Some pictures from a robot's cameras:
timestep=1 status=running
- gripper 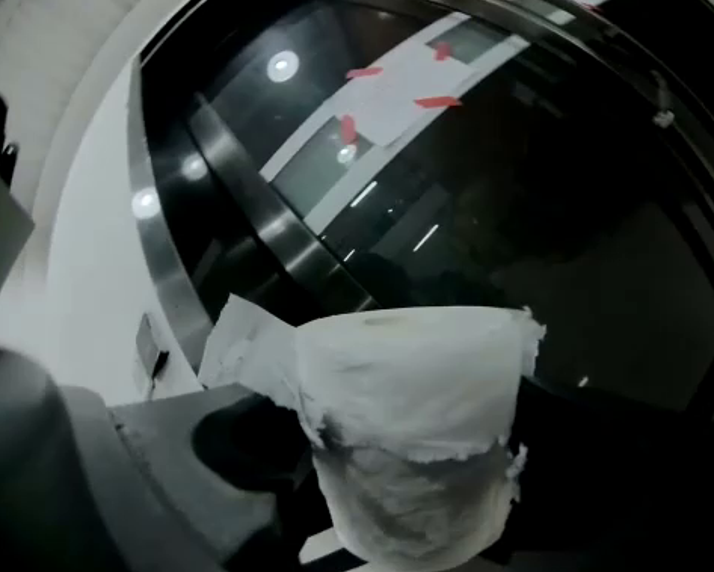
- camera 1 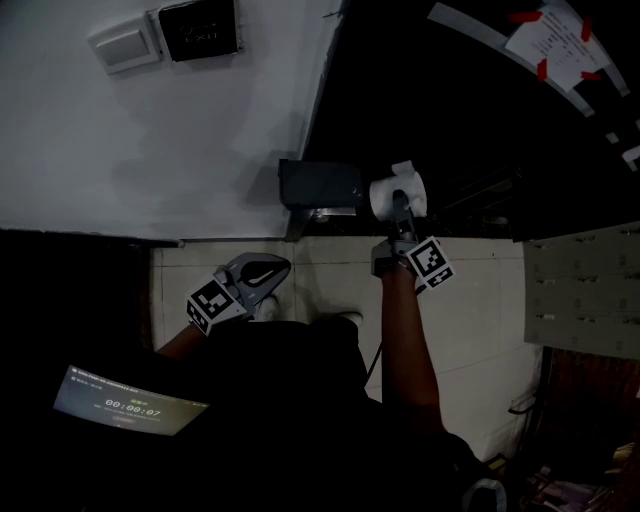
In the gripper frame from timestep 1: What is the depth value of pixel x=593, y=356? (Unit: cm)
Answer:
26.0
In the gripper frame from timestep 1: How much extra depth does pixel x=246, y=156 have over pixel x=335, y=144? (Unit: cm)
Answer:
8.1
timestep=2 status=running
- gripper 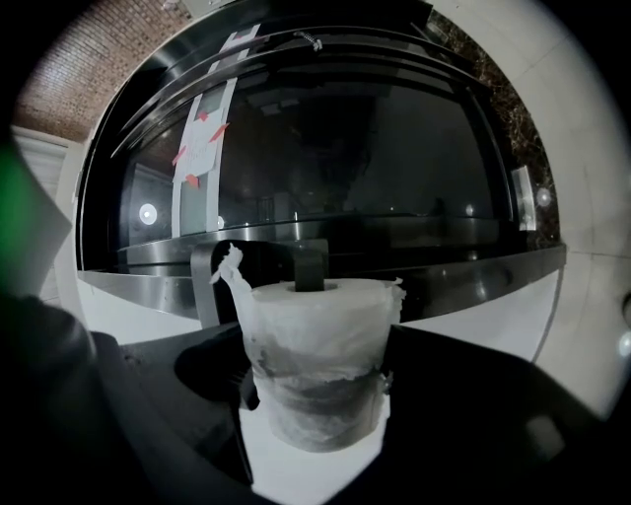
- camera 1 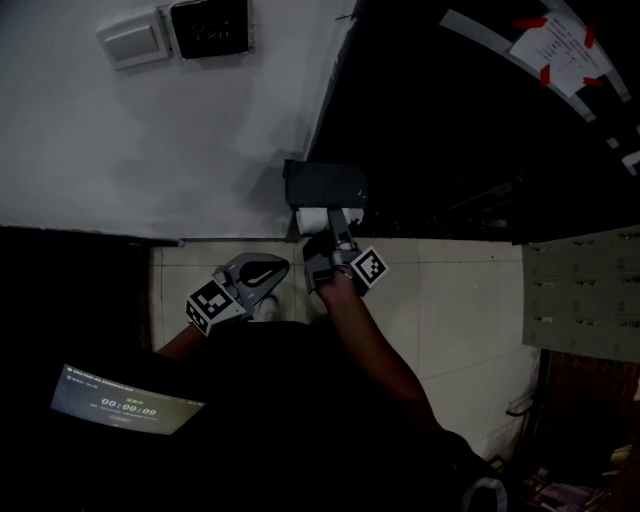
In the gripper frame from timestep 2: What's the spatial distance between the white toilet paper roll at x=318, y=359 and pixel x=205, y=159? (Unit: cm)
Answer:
65.6
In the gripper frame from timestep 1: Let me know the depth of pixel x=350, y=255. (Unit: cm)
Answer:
42.2
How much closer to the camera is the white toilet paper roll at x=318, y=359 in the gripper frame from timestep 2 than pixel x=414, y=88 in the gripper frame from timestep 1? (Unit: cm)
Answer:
33.1
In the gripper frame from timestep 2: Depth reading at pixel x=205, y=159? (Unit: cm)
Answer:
41.0
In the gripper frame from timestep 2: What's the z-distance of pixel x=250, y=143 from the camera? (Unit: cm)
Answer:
39.1
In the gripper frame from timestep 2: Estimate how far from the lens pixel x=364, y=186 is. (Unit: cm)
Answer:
37.0
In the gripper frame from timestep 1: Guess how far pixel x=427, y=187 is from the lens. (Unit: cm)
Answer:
37.3
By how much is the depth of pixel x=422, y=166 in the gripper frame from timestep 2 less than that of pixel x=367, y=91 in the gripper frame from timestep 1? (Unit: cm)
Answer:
7.3
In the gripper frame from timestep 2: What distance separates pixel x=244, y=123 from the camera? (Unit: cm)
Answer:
38.9
